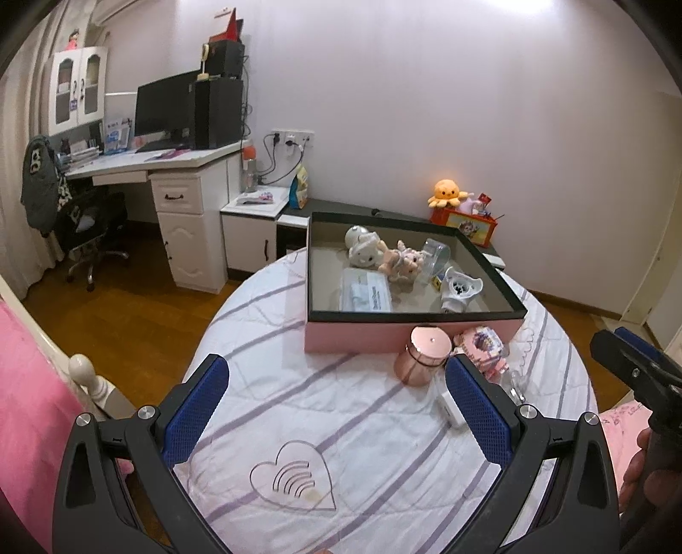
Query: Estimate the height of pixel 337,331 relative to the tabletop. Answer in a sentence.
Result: Its height is 1.3 inches.
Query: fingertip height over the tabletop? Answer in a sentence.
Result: The drop is 4.6 inches.
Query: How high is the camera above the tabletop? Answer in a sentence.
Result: The camera is at 8.8 inches.
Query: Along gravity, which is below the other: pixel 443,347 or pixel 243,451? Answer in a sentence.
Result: Pixel 243,451 is lower.
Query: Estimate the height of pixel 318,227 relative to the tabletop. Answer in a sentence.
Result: Its height is 1.2 inches.
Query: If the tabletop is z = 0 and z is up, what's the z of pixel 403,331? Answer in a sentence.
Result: It's 1.3 inches up.
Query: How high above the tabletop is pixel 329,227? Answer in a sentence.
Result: It's 1.3 inches up.
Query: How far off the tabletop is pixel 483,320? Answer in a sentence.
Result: It's 1.8 inches up.
